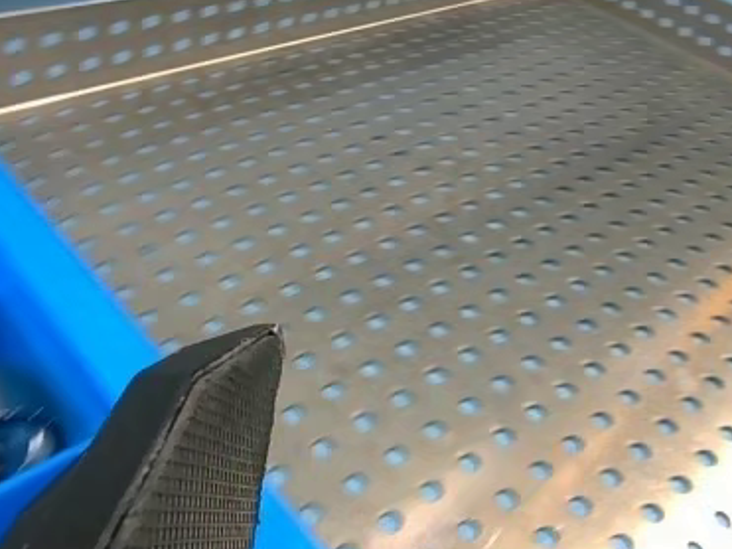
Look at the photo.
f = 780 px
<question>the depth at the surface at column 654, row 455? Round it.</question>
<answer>26 cm</answer>
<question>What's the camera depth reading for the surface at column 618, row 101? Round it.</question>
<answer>47 cm</answer>
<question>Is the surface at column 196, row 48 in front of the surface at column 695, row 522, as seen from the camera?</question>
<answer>No</answer>
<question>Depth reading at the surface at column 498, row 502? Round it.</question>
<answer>25 cm</answer>
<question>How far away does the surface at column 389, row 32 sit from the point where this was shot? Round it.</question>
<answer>51 cm</answer>
